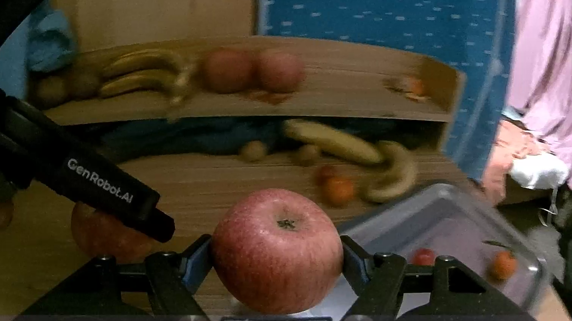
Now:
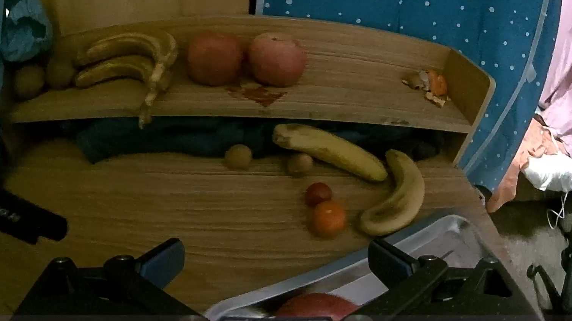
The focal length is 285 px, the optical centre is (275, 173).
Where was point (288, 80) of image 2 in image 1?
[291, 86]
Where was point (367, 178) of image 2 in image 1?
[366, 163]
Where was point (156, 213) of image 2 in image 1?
[184, 197]
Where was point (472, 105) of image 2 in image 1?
[448, 98]
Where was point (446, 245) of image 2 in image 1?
[442, 210]
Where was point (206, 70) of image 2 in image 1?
[222, 79]
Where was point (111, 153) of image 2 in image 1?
[134, 154]
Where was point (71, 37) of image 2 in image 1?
[94, 53]
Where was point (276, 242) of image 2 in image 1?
hidden
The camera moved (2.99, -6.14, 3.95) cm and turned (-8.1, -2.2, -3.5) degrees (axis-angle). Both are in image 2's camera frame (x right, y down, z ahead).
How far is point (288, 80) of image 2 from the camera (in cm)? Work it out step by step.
Match in image 1: (291, 86)
Lens distortion: small
Corrected for the turn = (291, 86) rotated by (8.1, 2.2, 3.5) degrees = (310, 41)
Parallax in y = 41 - 80 = -39 px
Pixels from centre = 41 - 173 = -132 px
Depth = (focal length * move down - pixels from centre * move ahead) / parallax = (285 * (-6.14) - (-132) * 3.95) / (-39) = (-1749.9 - (-521.4)) / (-39) = -1228.5 / (-39) = 31.5 cm
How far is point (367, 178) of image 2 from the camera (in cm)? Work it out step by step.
Match in image 1: (366, 163)
Lens distortion: small
Corrected for the turn = (366, 163) rotated by (8.1, 2.2, 3.5) degrees = (381, 128)
Parallax in y = 128 - 178 = -50 px
Pixels from centre = 128 - 173 = -45 px
Depth = (focal length * move down - pixels from centre * move ahead) / parallax = (285 * (-6.14) - (-45) * 3.95) / (-50) = (-1749.9 - (-177.75)) / (-50) = -1572.15 / (-50) = 31.4 cm
